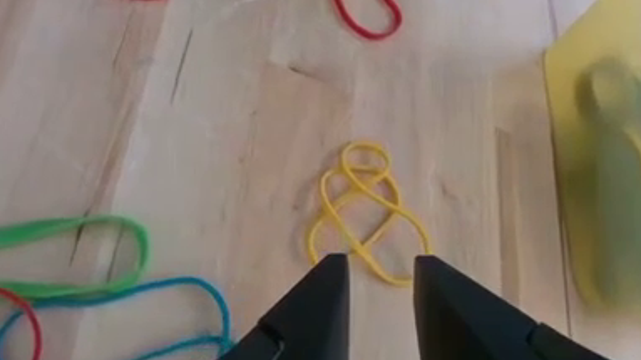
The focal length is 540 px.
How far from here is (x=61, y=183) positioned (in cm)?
18.5

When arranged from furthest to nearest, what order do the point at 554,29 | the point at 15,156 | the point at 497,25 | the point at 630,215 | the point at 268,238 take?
the point at 554,29 → the point at 497,25 → the point at 630,215 → the point at 268,238 → the point at 15,156

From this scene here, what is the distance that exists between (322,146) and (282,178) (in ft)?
0.084

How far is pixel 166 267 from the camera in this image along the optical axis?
7.51 inches

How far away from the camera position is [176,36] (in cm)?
22.5

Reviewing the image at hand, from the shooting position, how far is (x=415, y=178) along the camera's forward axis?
0.841ft

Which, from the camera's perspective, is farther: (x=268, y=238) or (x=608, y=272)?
(x=608, y=272)

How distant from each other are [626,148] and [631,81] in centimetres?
3.5

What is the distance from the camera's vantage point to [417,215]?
0.249 m

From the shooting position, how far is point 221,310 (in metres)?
0.194

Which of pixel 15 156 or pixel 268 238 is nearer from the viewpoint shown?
pixel 15 156

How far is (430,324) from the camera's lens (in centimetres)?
9.4

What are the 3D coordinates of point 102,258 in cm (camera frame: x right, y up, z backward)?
(-7.2, -2.6, -18.3)

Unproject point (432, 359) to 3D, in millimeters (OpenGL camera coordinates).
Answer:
(19, -31, -93)

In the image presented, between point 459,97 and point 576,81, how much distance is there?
0.074 m

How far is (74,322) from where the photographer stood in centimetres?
17.2
